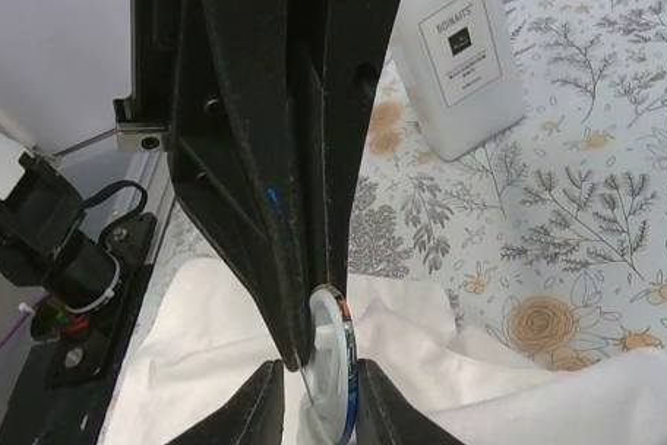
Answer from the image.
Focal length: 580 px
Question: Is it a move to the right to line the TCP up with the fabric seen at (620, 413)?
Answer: Yes

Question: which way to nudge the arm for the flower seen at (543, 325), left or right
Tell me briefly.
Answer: My answer: right.

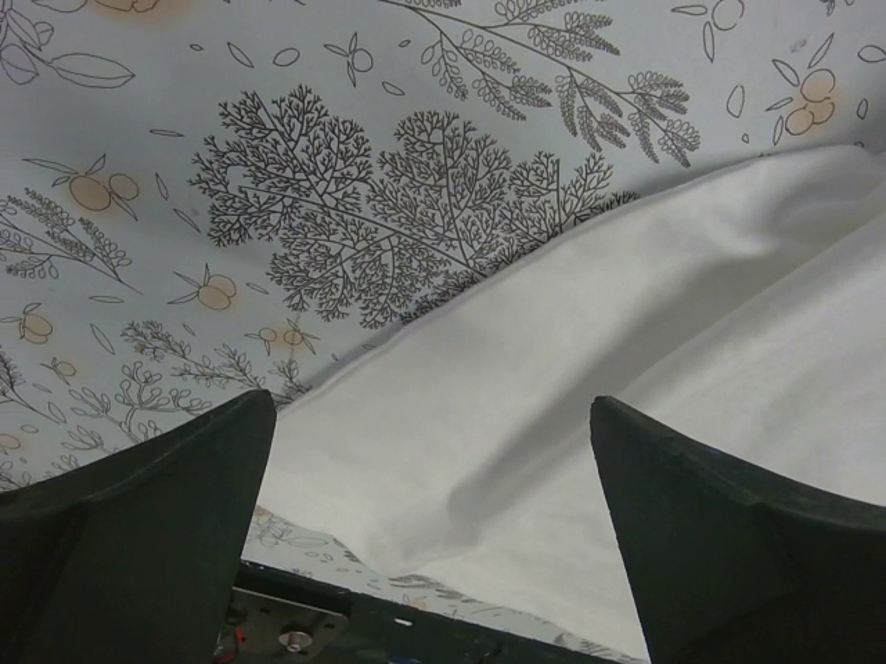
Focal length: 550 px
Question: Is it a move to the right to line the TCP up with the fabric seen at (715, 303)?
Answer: Yes

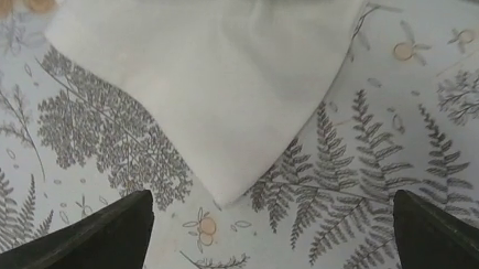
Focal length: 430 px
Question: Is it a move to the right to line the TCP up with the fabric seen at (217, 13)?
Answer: No

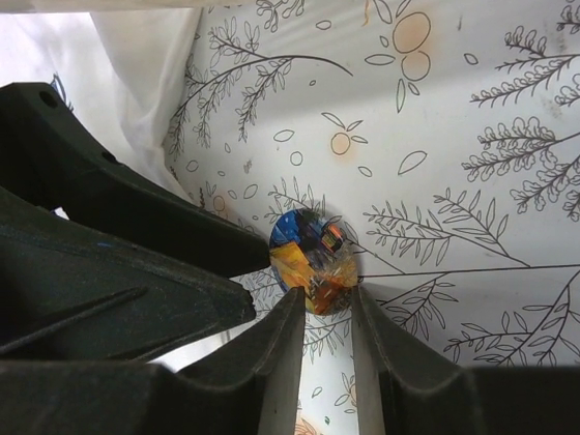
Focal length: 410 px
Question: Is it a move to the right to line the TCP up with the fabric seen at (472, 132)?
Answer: Yes

